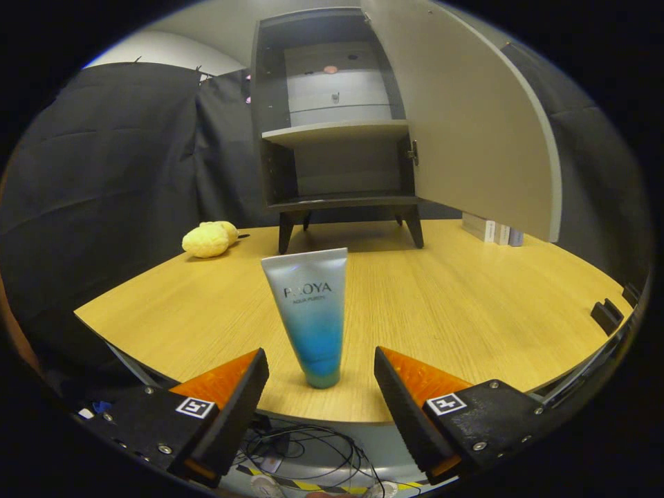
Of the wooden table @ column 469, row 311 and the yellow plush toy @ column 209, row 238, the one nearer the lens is the wooden table.
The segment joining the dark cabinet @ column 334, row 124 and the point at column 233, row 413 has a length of 0.50 metres.
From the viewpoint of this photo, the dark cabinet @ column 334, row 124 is 0.40 metres away.
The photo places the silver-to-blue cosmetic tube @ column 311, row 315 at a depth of 0.12 metres.
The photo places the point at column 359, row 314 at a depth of 0.26 metres.
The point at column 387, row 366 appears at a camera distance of 0.11 metres.
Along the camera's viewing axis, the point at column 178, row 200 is 0.85 metres out.
